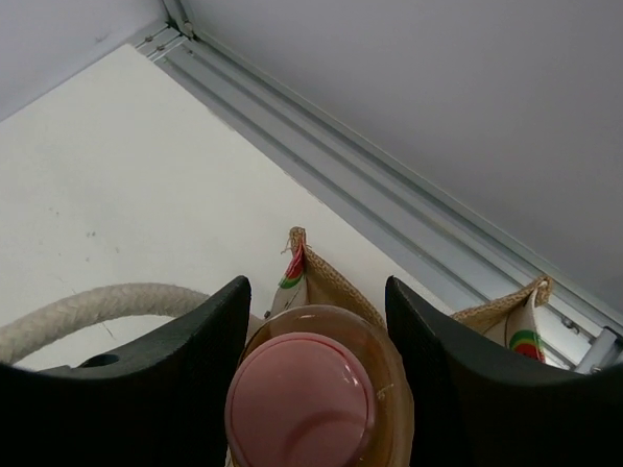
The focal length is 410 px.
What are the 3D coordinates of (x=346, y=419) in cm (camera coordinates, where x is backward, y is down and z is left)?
(-9.0, 4.2, -0.8)

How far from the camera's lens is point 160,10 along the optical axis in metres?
0.557

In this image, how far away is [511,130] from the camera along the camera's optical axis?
0.295 m

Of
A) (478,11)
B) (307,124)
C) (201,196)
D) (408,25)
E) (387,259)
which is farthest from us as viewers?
(307,124)

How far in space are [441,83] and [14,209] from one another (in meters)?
0.429

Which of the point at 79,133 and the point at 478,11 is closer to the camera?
the point at 478,11

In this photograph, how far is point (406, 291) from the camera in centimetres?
13.4

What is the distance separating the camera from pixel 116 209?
0.406 m

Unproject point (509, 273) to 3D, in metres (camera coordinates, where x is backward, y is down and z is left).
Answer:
(-0.343, 0.034, -0.170)

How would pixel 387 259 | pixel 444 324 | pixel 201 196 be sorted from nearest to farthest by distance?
pixel 444 324 → pixel 387 259 → pixel 201 196

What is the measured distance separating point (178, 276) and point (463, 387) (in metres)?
0.325

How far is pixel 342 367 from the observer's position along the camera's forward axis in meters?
0.095

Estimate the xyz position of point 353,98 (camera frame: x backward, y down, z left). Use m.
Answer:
(-0.413, -0.136, -0.042)

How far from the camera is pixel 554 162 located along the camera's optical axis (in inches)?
11.23

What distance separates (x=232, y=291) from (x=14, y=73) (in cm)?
52.5

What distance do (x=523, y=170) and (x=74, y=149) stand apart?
44.9 centimetres

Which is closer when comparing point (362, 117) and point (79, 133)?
point (362, 117)

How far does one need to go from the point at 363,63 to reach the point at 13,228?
0.376m

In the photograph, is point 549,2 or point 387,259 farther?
point 387,259

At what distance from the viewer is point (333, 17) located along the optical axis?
0.352m

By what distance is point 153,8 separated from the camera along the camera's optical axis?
21.69 inches

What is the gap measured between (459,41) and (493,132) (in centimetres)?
7.4

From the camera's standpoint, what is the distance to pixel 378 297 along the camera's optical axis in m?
0.332
